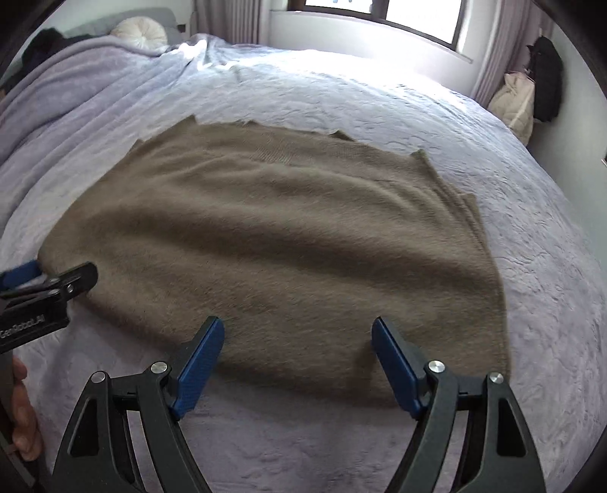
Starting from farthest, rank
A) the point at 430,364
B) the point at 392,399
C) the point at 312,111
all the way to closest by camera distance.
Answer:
1. the point at 312,111
2. the point at 392,399
3. the point at 430,364

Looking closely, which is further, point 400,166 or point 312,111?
point 312,111

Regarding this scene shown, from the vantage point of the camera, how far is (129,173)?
0.200 m

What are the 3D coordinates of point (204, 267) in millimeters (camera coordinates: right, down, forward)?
(-59, 6, 139)

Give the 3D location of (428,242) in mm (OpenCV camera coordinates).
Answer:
(103, -13, 165)

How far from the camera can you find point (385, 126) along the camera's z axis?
0.315 meters

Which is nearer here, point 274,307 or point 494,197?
point 274,307

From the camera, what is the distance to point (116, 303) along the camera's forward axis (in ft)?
0.391

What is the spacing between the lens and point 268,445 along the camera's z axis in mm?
88

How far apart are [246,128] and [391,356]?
0.294m

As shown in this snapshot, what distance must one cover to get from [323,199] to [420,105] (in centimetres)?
51.4

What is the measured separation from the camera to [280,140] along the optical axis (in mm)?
250

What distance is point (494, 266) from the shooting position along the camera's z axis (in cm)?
14.6

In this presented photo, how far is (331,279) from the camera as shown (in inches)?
5.52

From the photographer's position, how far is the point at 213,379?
0.107 metres

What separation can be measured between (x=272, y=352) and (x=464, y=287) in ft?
0.451
